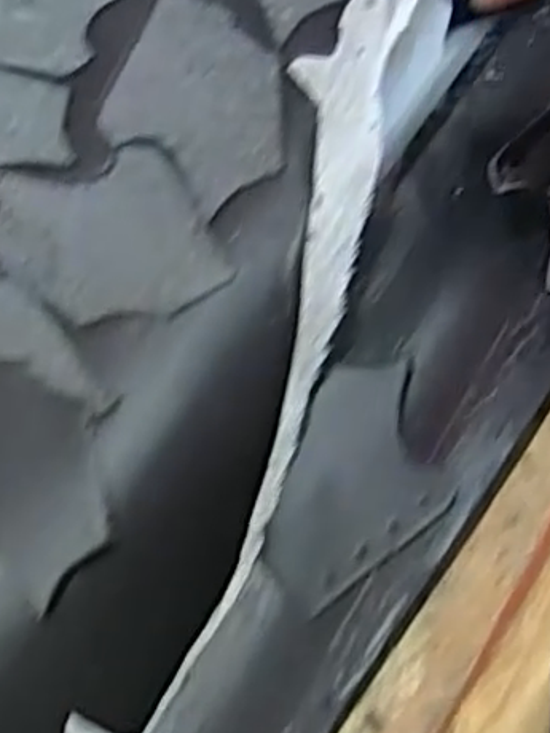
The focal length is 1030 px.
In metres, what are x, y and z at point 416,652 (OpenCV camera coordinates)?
(0.067, 0.135, 0.476)

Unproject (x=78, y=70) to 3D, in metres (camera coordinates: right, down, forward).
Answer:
(-0.112, -0.166, 0.612)

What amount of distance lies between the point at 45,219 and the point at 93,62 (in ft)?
0.341

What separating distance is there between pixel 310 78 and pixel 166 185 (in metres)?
0.097

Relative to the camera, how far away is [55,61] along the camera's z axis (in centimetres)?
61.3

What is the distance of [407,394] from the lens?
1.787 ft

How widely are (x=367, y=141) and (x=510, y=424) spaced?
0.561ft

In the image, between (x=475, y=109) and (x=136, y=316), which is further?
(x=475, y=109)

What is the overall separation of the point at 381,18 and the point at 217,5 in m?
0.096

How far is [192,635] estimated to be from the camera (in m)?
0.496

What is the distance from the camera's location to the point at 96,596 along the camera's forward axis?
487 millimetres

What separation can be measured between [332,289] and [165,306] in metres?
0.088

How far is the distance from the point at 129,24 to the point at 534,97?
23.4cm

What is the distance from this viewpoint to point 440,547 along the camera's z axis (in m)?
0.488

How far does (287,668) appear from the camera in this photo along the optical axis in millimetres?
485

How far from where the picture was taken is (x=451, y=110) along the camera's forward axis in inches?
24.29

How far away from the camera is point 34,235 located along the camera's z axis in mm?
567

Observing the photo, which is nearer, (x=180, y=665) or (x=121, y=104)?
(x=180, y=665)

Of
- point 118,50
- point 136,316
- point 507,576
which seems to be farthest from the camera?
point 118,50

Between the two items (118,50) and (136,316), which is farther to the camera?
(118,50)

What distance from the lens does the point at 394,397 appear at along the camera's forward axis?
1.789 ft

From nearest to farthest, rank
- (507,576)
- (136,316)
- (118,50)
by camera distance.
(507,576) → (136,316) → (118,50)

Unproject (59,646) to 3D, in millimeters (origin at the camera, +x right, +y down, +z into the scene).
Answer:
(-103, 133, 478)
